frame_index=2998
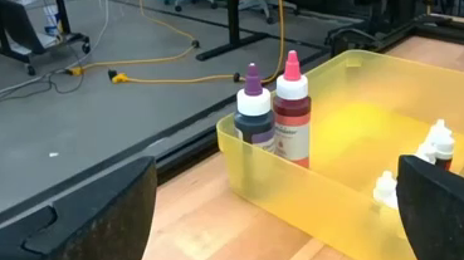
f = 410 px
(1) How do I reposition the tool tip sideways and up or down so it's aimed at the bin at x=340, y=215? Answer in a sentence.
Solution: Aligning the claw with the bin at x=340, y=215 in the gripper's own frame takes 2.4 inches right and 4.7 inches down.
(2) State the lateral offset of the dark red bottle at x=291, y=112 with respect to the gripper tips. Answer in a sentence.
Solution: The sideways correction needed to align the end effector with the dark red bottle at x=291, y=112 is 1.3 inches right.
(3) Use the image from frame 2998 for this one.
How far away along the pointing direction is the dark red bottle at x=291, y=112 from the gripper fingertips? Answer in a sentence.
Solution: The remaining forward travel before the fingers are even with the dark red bottle at x=291, y=112 is 9.4 inches.
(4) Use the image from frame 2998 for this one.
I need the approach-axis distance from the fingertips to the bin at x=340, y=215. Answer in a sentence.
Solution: The along-axis distance from the fingertips to the bin at x=340, y=215 works out to 6.1 inches.
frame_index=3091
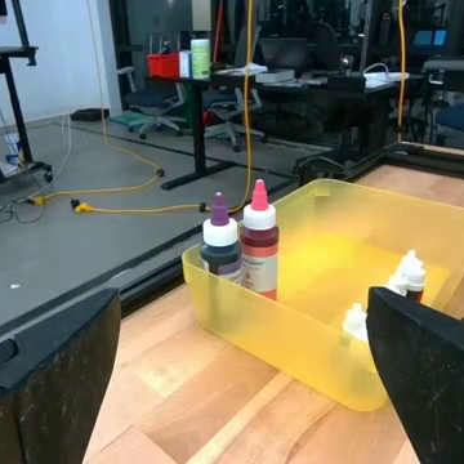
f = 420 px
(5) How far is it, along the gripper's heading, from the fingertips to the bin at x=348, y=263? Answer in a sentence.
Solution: Only counting the approach direction, the bin at x=348, y=263 is forward of the fingertip plane by 12.9 inches.
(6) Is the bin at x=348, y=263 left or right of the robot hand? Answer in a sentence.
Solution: Relative to my fingers, the bin at x=348, y=263 is on my right.
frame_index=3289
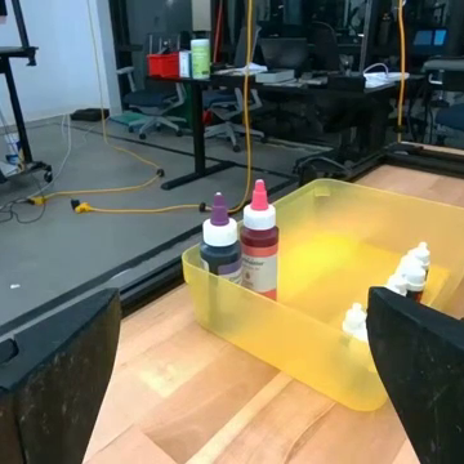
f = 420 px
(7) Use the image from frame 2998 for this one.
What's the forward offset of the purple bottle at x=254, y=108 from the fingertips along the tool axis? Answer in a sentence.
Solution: The gripper's remaining advance to be level with the purple bottle at x=254, y=108 is 8.6 inches.
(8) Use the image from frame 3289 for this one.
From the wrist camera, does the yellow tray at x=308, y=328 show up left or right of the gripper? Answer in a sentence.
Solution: Aligning the TCP with the yellow tray at x=308, y=328 requires a shift to the right.
